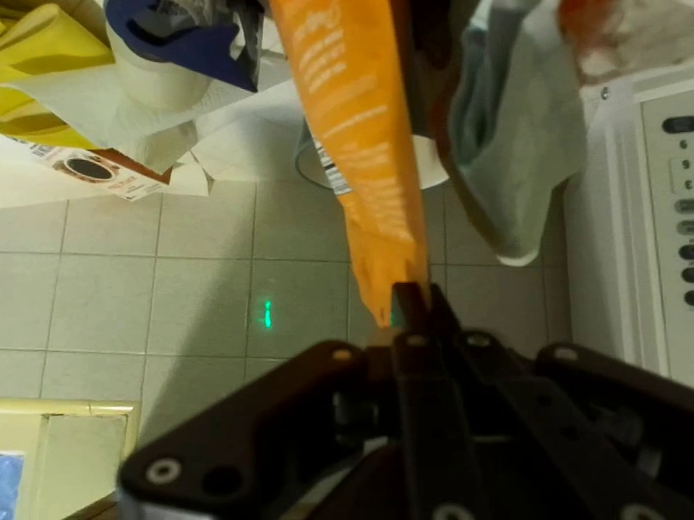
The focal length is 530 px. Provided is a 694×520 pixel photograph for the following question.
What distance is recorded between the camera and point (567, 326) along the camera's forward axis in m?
0.582

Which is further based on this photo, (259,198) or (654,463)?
(259,198)

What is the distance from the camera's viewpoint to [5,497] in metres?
0.598

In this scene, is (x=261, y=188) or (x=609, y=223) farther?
(x=261, y=188)

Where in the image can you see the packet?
(368, 144)

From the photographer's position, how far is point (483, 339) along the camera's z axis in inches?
5.14

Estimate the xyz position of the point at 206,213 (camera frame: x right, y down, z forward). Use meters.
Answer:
(-0.171, -0.057, 0.634)

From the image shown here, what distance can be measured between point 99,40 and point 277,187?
316mm

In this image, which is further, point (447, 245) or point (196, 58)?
point (447, 245)

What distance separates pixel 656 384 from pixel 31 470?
0.675 m

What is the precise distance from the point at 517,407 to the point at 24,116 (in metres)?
0.429

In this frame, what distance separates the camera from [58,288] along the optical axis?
2.058 ft

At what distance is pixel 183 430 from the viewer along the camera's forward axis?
3.69 inches

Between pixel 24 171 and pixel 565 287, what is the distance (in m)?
0.621

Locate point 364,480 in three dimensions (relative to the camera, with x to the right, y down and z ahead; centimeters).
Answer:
(0.3, 3.6, 8.7)

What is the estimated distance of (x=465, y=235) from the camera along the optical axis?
60.3 cm

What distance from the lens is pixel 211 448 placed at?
8.9cm

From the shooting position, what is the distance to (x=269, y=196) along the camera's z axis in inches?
24.90
